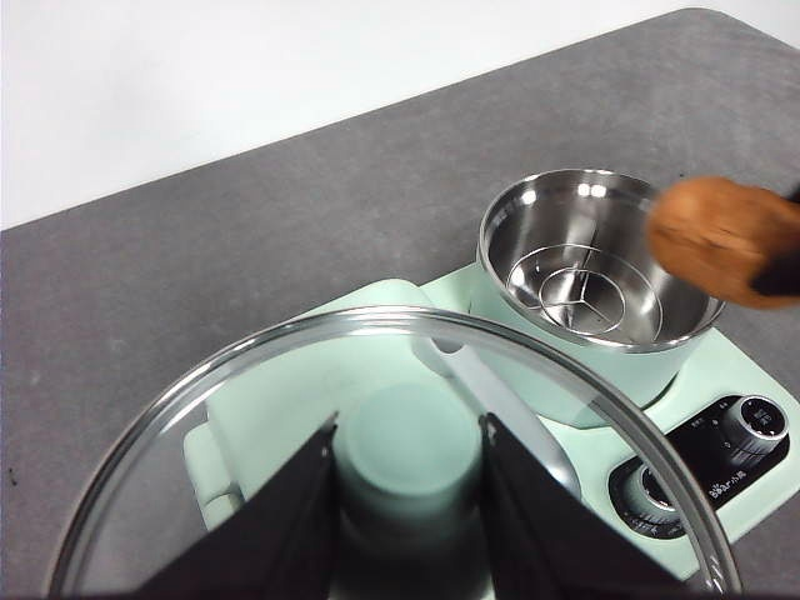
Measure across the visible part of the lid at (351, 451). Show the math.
Physical size: about 14.8 cm
Endpoints: (111, 451), (674, 451)
Size in pixels = 674 - 111 = 563 px
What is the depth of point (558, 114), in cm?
70.3
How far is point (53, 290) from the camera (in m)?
0.517
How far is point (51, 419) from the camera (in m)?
0.436
